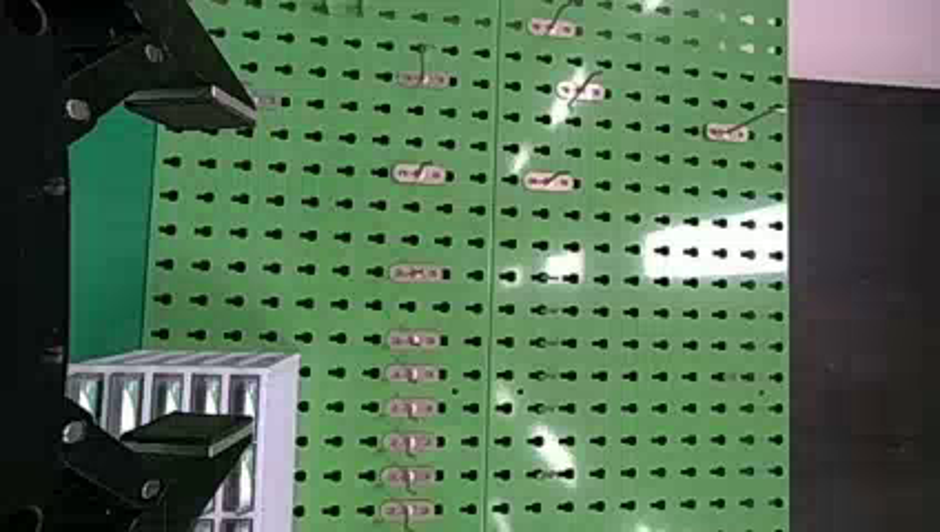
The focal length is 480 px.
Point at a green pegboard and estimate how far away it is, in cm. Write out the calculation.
Position in the image: (606, 313)
Edge pixels: (151, 266), (785, 266)
Apparent span = 785 - 151 = 634 px
Physical span ≈ 98.7 cm
Distance from the camera = focal length · physical span / apparent span = 480 · 98.7 / 634 = 74.7 cm
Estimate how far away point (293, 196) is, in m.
0.709
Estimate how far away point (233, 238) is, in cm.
69.6
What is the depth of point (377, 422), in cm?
70.7
